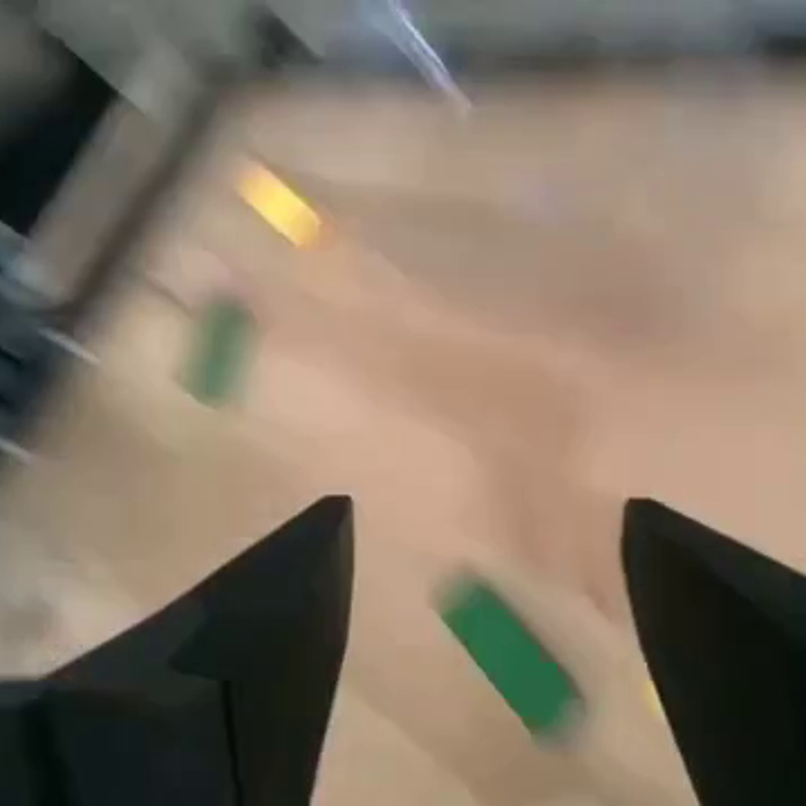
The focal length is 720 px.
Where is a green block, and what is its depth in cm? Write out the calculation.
Position in the image: (511, 657)
Opposite edges: (455, 582), (569, 728)
Span in the image = √((569 − 455)² + (728 − 582)²) = 185 px
Physical span ≈ 8.1 cm
Distance from the camera = focal length × physical span / span in the image = 720 × 8.1 / 185 = 31.5 cm
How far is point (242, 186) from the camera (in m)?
0.610
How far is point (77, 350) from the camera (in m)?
0.652
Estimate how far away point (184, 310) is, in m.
0.581
